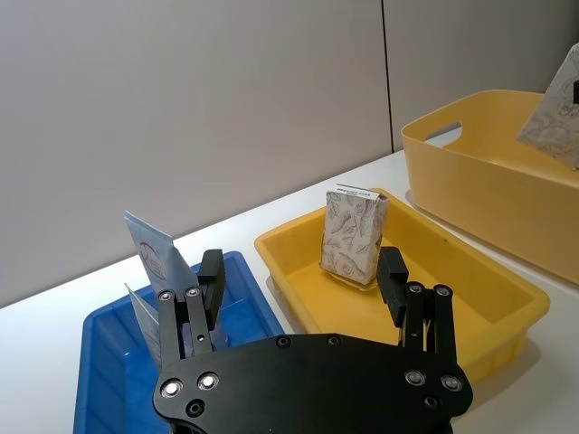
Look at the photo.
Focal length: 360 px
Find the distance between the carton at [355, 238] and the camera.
39.8 cm
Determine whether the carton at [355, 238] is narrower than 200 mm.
yes
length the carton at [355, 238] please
11.0 cm
